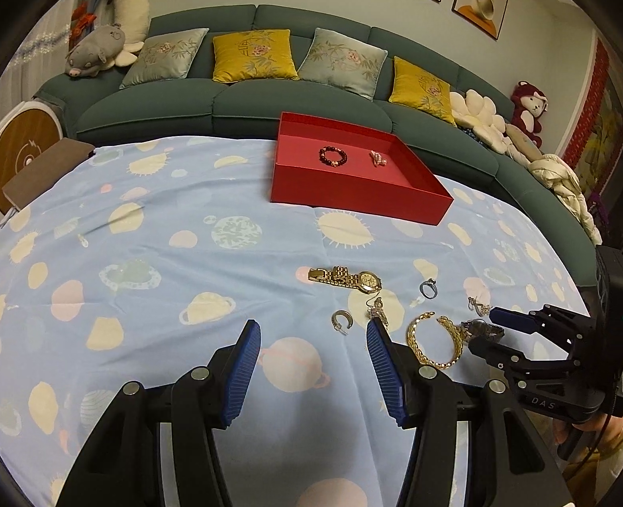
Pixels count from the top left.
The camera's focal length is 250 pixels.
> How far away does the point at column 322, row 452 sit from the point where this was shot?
12.0 cm
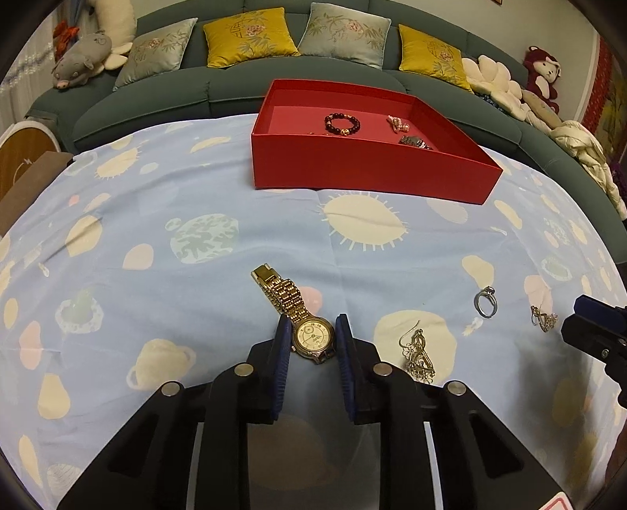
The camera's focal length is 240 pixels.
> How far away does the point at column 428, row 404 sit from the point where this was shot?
6.1 cm
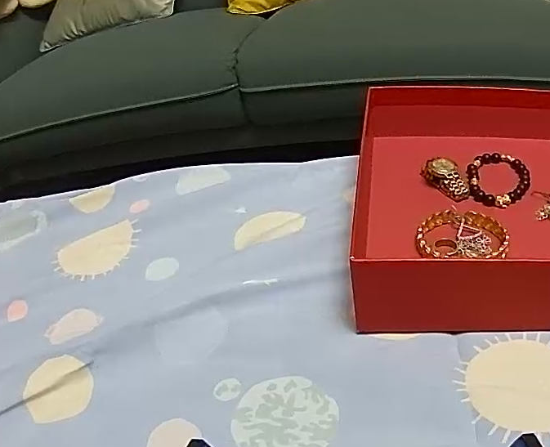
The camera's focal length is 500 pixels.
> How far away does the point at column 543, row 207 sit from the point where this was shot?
31.8 cm
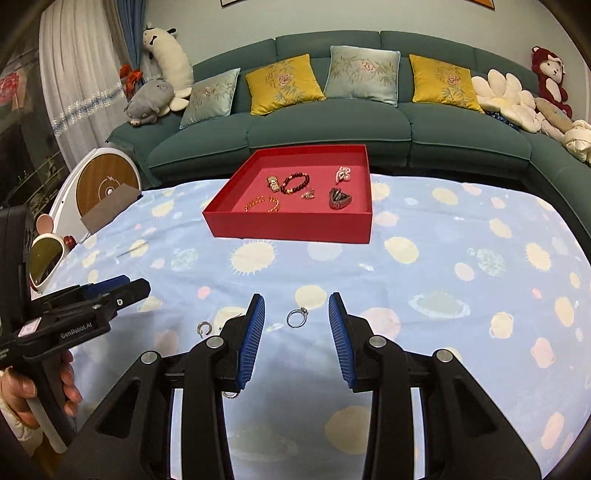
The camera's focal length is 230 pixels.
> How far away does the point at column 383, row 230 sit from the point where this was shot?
30.0 cm
